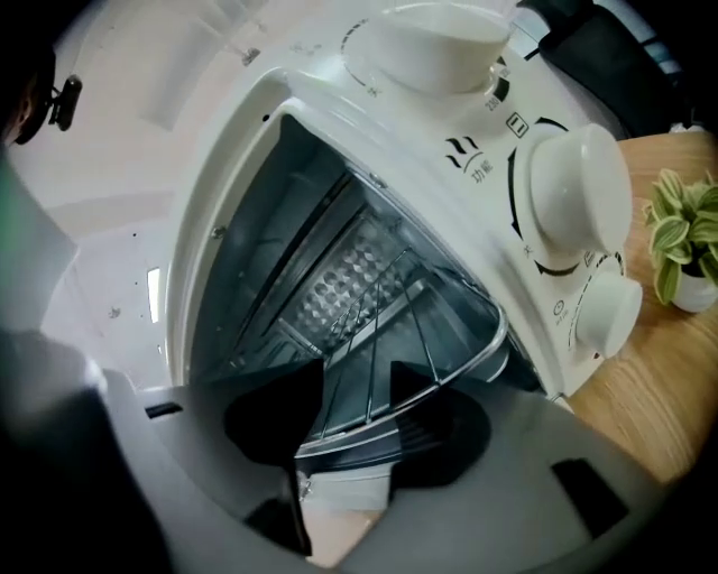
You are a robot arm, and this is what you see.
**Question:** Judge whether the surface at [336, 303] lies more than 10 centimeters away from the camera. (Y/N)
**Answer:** Y.

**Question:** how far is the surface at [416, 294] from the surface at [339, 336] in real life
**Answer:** 19.3 centimeters.

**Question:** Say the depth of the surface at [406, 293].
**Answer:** 27.5 centimeters.

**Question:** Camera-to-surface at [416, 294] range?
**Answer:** 25.9 centimeters.

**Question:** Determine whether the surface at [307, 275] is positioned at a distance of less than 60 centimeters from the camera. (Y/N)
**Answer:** Y.

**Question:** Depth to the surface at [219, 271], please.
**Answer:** 8.1 centimeters.

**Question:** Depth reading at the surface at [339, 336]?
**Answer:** 35.5 centimeters.

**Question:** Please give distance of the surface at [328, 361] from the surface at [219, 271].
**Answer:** 32.3 centimeters.

